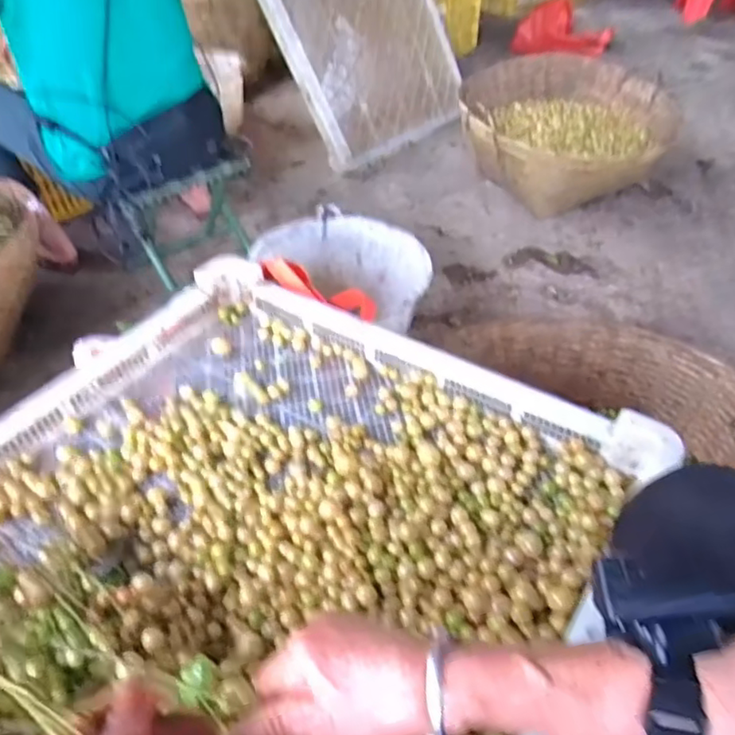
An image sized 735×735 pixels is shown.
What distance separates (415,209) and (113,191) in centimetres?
67.7

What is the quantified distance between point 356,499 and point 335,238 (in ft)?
2.17

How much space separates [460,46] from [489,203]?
3.216 ft

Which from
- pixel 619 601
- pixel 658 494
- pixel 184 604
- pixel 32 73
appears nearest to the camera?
pixel 619 601

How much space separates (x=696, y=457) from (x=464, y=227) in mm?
677

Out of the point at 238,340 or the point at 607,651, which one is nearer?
the point at 607,651

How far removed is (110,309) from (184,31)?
0.55 meters

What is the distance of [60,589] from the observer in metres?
0.47

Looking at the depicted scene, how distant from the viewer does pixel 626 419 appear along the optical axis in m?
0.56

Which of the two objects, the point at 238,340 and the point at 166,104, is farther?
the point at 166,104

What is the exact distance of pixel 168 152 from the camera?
107.7 centimetres

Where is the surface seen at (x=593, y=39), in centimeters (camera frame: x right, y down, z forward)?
(76.1, -110.3, 205.6)

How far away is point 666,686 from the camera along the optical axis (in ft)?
0.95

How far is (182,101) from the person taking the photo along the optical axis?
1085mm

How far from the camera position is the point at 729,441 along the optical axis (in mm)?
807

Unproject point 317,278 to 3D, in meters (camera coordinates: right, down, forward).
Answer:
(-0.093, -0.166, 1.147)

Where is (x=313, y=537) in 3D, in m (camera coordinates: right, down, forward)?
(-0.046, 0.147, 0.529)

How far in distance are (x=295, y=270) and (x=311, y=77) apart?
2.869 feet

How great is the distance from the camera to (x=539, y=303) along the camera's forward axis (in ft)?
3.98

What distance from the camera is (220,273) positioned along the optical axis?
0.77 metres

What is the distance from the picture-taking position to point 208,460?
60.7 centimetres

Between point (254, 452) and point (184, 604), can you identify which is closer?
point (184, 604)

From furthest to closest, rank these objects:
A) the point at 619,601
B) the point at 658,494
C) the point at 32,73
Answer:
the point at 32,73 > the point at 658,494 > the point at 619,601
